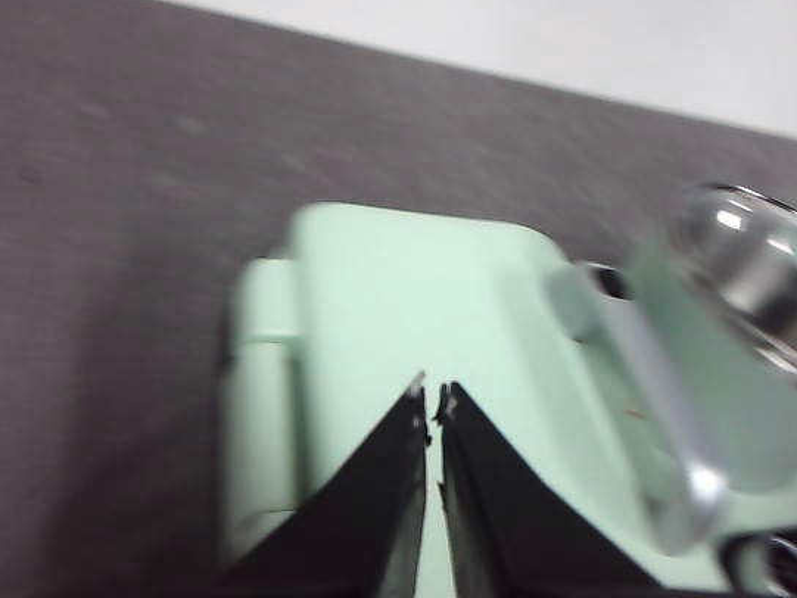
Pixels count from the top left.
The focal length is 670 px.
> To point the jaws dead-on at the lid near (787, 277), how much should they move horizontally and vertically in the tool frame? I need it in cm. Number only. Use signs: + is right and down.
[+18.2, +6.6]
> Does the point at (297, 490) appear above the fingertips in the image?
no
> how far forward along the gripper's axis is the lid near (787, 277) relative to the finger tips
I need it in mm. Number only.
215
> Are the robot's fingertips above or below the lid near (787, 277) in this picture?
below
